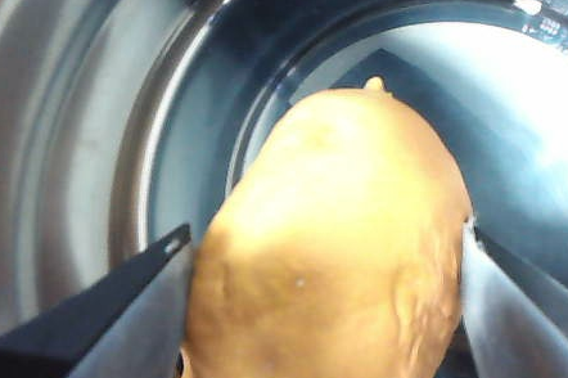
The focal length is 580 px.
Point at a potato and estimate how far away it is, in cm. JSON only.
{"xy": [329, 257], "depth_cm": 11.1}
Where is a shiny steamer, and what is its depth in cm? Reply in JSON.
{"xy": [59, 79], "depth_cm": 14.1}
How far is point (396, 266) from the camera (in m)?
0.114
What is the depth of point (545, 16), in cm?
19.9
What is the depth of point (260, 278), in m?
0.110
